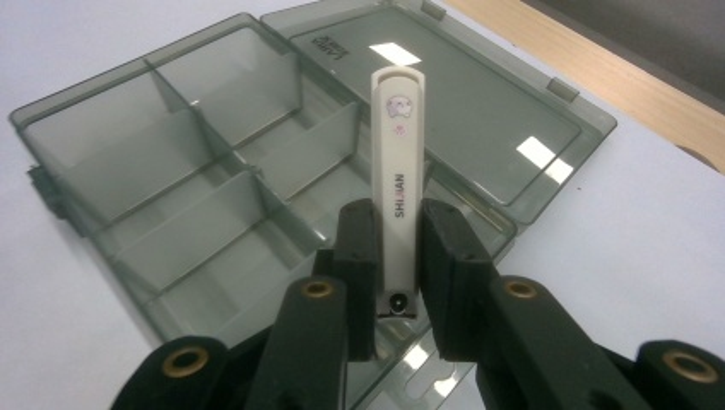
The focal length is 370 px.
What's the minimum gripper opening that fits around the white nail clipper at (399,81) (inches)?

My estimate is 0.4 in.

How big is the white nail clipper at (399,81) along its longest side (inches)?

I'd say 2.3 in.

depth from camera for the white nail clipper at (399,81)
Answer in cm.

The depth is 8.6 cm.

